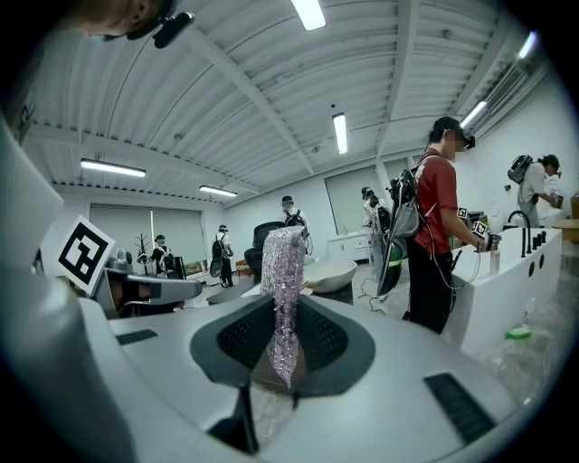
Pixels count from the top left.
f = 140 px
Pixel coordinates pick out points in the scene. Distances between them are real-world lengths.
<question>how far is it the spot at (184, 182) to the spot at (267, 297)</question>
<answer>4004 mm</answer>
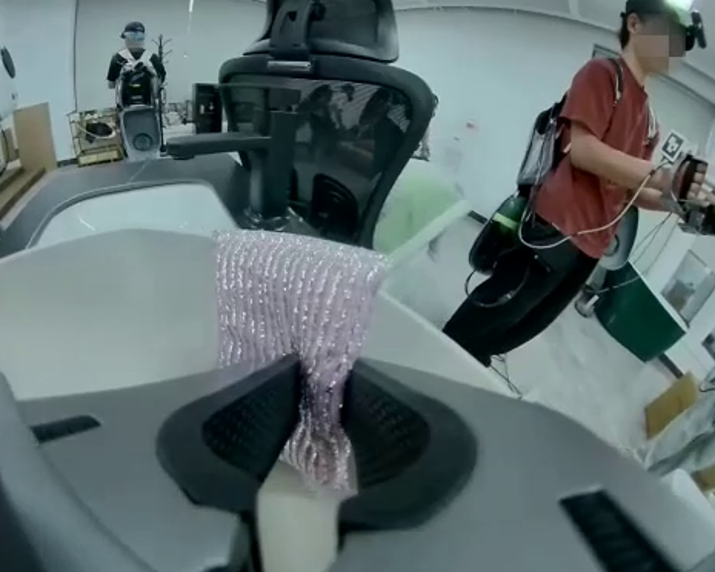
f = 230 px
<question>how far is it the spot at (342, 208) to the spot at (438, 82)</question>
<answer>3175 mm</answer>
